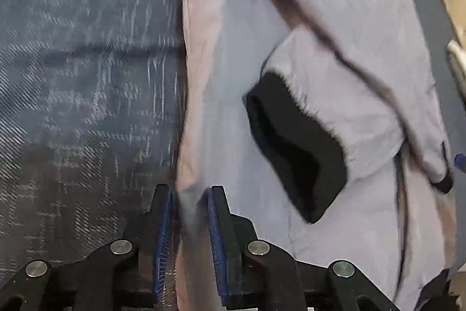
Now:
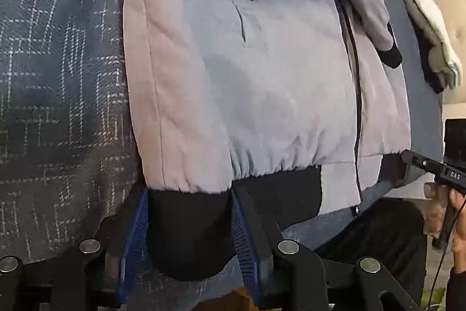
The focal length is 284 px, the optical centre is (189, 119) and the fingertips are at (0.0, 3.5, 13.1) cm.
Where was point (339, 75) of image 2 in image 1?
[386, 245]
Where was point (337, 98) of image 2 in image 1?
[381, 267]
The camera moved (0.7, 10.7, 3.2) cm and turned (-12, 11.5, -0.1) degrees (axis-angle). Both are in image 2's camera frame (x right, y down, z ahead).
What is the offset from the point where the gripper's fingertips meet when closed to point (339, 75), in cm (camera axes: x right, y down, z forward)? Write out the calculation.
In image 1: (386, 245)
Lens distortion: too large to triangulate
Depth ≈ 20.9 cm
Right of the camera ≈ 12.4 cm
Down from the camera ≈ -3.7 cm
Offset = (right, down, depth) - fingertips = (12.4, -3.7, 20.9) - (0.0, 3.5, 13.1) = (12.4, -7.2, 7.8) cm
Is that point where the fingertips would close? no
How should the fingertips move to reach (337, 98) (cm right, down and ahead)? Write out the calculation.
In image 1: (381, 267)
Lens distortion: too large to triangulate
Depth ≈ 19.9 cm
Right of the camera ≈ 11.6 cm
Down from the camera ≈ -1.7 cm
Offset = (right, down, depth) - fingertips = (11.6, -1.7, 19.9) - (0.0, 3.5, 13.1) = (11.6, -5.2, 6.8) cm
Is that point where the fingertips would close? no
